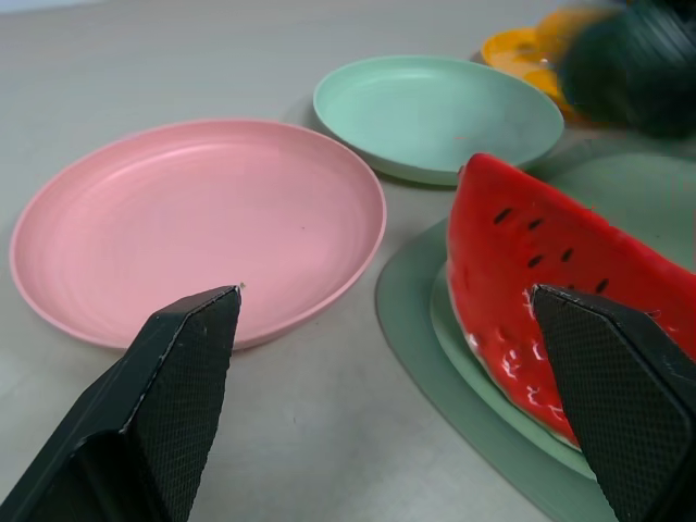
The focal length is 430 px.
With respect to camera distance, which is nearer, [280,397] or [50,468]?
[50,468]

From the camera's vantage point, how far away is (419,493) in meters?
0.155

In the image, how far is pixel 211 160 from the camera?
0.977 feet

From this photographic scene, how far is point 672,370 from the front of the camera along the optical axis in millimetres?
62

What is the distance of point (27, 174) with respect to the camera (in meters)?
0.287

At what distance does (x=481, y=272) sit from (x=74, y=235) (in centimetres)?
22.1

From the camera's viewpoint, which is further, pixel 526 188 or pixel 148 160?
pixel 148 160

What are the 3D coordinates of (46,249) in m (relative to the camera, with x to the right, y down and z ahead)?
(-0.163, -0.007, 0.227)

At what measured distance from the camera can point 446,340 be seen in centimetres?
19.6

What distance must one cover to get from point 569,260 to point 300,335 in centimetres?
11.9

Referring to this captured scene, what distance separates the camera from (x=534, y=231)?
0.152m

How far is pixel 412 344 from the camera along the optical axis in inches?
7.81

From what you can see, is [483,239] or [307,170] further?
[307,170]

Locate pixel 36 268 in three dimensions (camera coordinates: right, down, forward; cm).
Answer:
(-15.9, 0.2, 21.5)

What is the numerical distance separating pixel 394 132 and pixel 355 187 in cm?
9.6

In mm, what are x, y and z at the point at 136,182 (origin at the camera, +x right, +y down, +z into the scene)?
(-139, -53, 278)

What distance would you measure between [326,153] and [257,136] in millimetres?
58

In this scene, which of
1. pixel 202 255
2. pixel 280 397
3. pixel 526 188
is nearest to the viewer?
pixel 526 188

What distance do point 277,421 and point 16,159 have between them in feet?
0.916

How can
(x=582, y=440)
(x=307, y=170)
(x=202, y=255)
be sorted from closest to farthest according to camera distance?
(x=582, y=440), (x=202, y=255), (x=307, y=170)

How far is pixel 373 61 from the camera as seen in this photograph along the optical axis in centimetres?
39.0

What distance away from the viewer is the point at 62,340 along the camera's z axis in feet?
0.643

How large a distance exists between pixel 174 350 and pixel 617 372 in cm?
7.2
